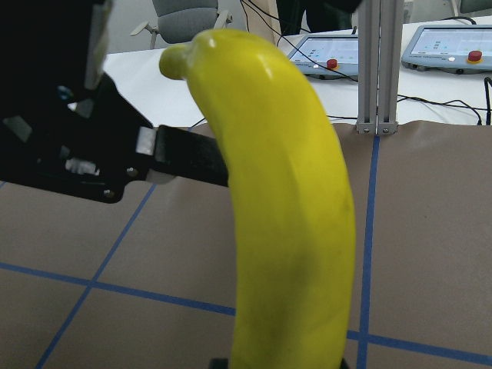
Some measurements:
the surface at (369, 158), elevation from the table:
0.0 centimeters
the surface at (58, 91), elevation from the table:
36.1 centimeters
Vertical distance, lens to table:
42.7 centimeters
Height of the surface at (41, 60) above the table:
37.8 centimeters
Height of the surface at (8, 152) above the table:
33.7 centimeters
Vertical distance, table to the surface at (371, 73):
12.2 centimeters
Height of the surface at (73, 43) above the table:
38.1 centimeters
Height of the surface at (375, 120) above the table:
3.2 centimeters
